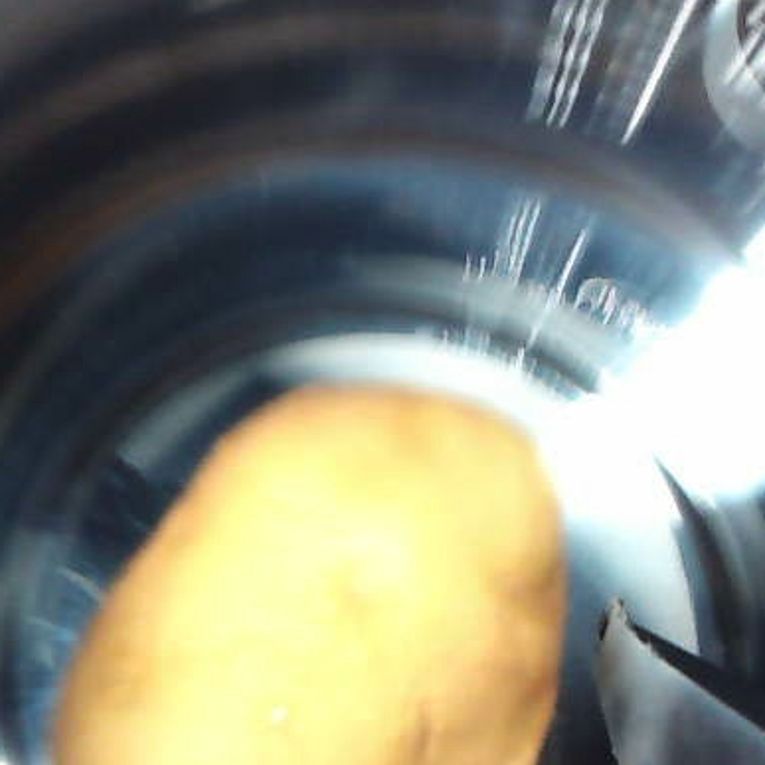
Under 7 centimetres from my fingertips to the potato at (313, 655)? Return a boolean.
True
